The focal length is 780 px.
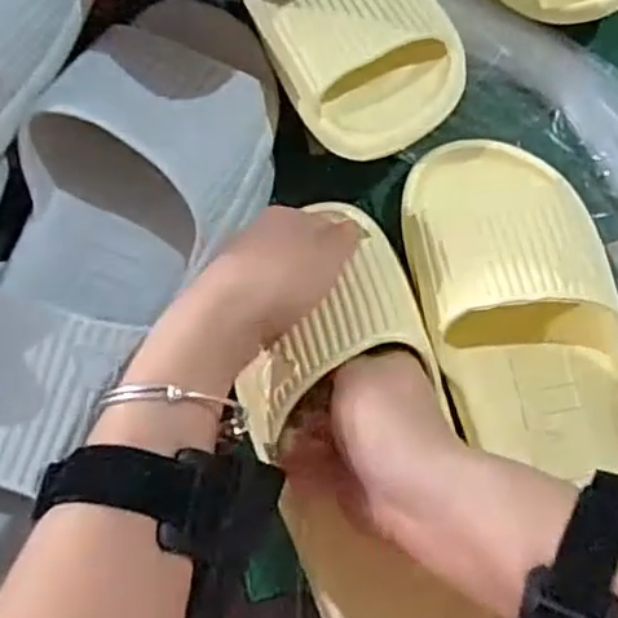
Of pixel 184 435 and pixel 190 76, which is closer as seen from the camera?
pixel 184 435

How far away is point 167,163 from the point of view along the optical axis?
0.399 meters

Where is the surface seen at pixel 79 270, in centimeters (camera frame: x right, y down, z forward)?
(-11.4, -2.1, 42.3)

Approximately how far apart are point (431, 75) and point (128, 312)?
8.09 inches

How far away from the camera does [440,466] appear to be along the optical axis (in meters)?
0.309

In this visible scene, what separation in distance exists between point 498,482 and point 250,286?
12.9 cm

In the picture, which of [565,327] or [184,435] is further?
[565,327]

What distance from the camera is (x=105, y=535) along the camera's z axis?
287mm

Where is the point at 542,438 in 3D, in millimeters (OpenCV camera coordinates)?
(117, 64, 388)

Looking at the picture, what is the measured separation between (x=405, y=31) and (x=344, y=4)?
0.037m

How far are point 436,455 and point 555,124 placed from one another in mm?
236

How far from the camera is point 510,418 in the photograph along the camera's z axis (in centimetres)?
39.4

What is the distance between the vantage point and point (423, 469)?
31.0cm

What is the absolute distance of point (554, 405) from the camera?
0.391 metres

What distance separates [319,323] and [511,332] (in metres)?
0.103

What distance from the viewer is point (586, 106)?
0.448 m

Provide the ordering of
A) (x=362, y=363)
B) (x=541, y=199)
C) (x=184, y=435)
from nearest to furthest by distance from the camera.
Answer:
(x=184, y=435)
(x=362, y=363)
(x=541, y=199)

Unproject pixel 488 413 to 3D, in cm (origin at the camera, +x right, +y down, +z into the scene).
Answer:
(9.1, 5.2, 39.7)

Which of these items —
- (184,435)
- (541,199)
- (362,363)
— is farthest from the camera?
(541,199)

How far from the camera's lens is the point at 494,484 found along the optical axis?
0.302 meters

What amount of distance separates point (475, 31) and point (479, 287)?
7.68 inches

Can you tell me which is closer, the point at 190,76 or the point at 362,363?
the point at 362,363

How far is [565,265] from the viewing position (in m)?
0.375
